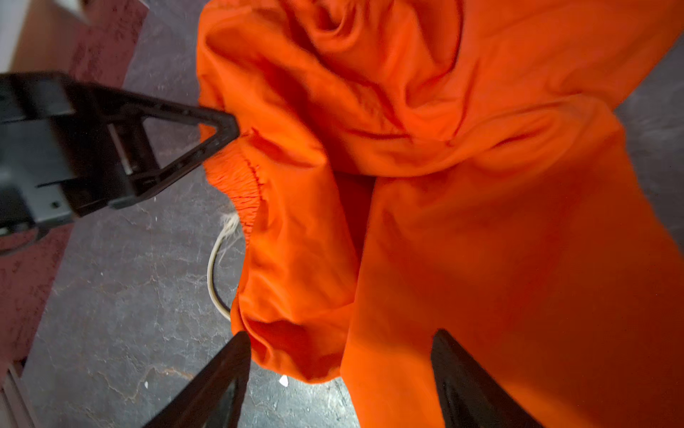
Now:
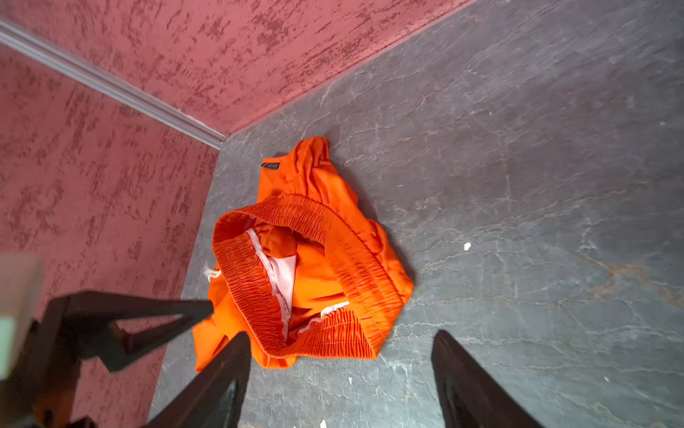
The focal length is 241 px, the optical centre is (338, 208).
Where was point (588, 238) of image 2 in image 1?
out of view
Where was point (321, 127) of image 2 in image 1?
out of view
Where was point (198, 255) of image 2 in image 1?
hidden
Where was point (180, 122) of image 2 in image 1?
out of view
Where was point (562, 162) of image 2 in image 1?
out of view
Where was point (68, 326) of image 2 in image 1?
moved
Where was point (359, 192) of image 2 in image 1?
hidden
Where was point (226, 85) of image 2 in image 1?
out of view
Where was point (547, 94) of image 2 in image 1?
out of view
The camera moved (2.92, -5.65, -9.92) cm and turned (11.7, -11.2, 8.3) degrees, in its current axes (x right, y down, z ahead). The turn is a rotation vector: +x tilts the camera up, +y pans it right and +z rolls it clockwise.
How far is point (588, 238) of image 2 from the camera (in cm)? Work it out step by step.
Match in image 1: out of view, so can't triangulate
Depth ≈ 17.6 cm
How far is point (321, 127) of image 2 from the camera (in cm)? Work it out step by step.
Match in image 1: out of view, so can't triangulate
Depth ≈ 42.3 cm
